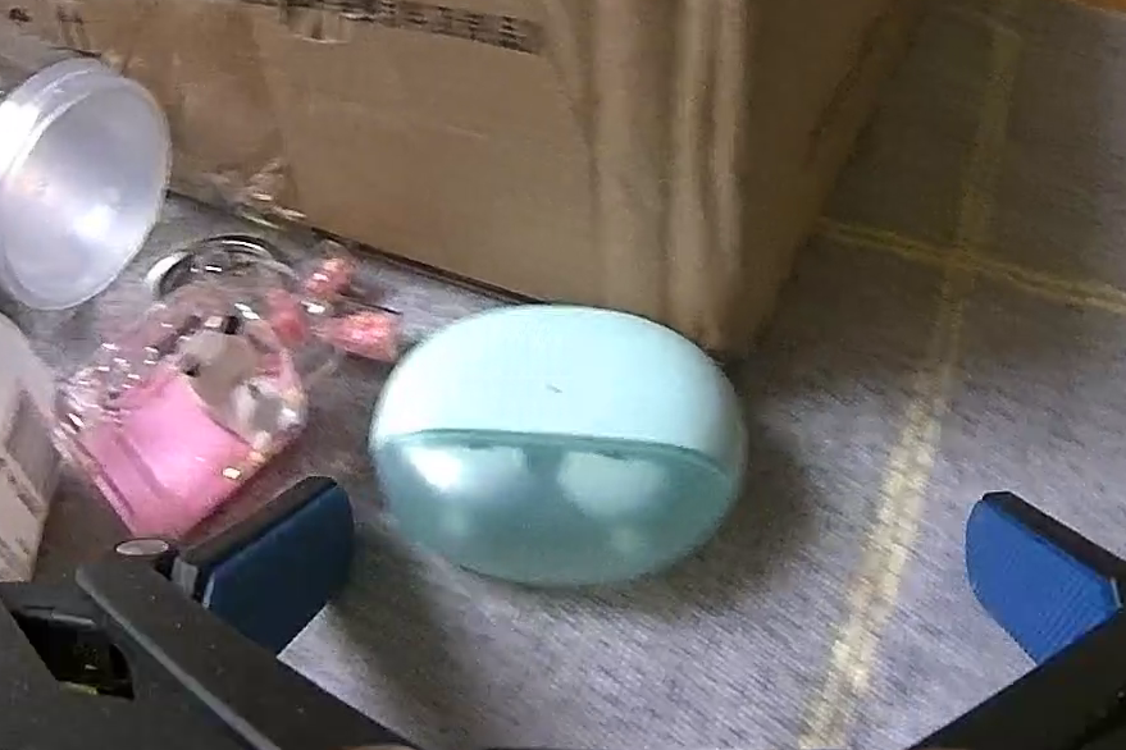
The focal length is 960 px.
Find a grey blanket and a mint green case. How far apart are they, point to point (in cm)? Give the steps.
Grey blanket: at (1013, 292), depth ≈ 19.8 cm
Mint green case: at (559, 442), depth ≈ 13.6 cm
Gap in the image plane ≈ 9.3 cm
Depth gap = 19.8 - 13.6 = 6.2 cm
Straight-line distance = sqrt(gap in the image plane^2 + depth gap^2) = sqrt(9.3^2 + 6.2^2) = 11.2 cm
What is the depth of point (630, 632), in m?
0.139
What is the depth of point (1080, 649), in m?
0.071
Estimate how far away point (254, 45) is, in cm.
16.5
